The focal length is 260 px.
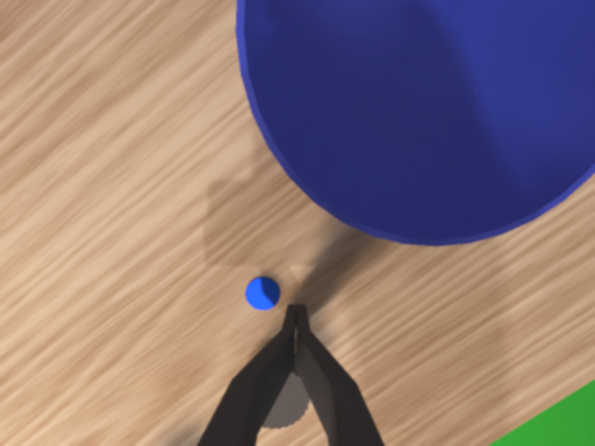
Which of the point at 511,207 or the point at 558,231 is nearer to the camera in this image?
the point at 511,207

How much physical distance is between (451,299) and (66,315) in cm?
23.5

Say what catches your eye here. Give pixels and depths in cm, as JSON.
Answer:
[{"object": "coin", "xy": [263, 293], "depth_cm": 15.4}, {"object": "bowl", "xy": [424, 108], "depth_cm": 13.7}]

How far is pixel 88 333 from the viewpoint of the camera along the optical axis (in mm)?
158

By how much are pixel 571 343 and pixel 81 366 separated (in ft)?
1.032

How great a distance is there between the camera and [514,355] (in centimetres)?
16.9

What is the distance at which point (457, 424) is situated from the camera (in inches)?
6.97

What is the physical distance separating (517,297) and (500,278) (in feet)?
0.061

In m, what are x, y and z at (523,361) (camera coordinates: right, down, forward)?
(0.149, 0.092, 0.170)

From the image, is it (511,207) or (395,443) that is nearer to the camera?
(511,207)

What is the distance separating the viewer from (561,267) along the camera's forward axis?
0.523ft

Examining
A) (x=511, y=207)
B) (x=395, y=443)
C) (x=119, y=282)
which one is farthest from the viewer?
(x=395, y=443)

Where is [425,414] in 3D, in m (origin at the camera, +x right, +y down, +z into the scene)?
(0.087, 0.130, 0.175)

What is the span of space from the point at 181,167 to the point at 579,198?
0.758 feet

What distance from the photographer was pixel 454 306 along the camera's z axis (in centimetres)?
16.2

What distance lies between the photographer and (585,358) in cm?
17.1

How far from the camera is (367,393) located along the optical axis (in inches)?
6.72

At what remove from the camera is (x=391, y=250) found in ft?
0.506
